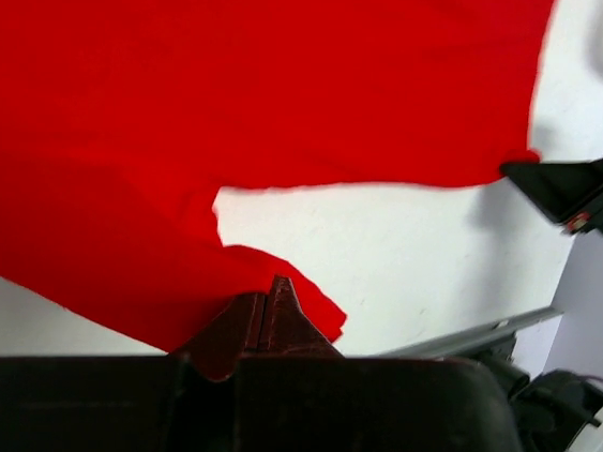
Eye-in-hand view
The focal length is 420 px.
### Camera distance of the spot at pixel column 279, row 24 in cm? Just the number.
26.6

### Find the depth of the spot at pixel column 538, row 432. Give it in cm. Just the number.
50.8

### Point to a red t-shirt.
column 251, row 85

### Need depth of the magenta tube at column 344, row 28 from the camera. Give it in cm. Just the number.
not in view

